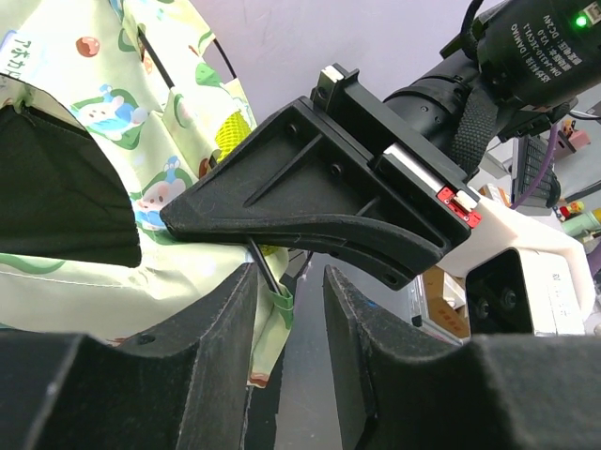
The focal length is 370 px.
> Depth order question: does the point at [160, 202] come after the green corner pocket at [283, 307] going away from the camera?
yes
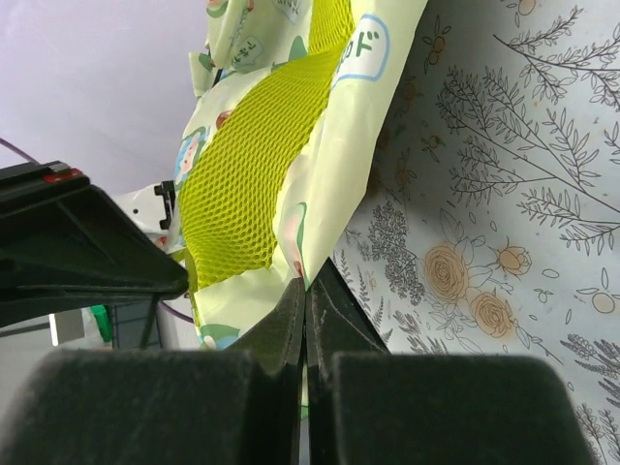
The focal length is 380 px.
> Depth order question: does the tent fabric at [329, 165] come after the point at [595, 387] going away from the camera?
no
